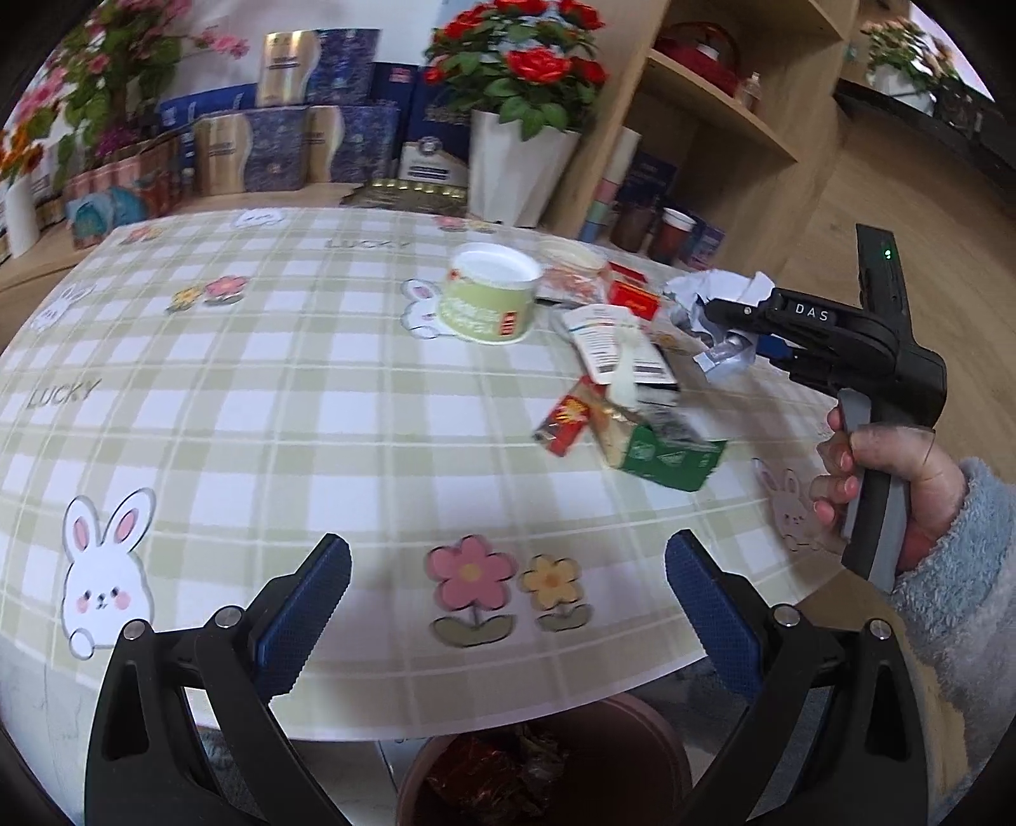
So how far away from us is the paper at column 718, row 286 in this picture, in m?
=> I'd estimate 0.250m.
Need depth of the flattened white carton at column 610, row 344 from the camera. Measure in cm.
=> That's 30.3cm.
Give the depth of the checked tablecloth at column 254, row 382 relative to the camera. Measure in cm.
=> That's 21.2cm.
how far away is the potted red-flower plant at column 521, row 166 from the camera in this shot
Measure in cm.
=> I'd estimate 50.1cm.
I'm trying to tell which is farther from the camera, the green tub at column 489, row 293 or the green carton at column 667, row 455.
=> The green tub is further.
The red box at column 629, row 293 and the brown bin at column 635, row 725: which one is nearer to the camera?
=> The brown bin sits closer.
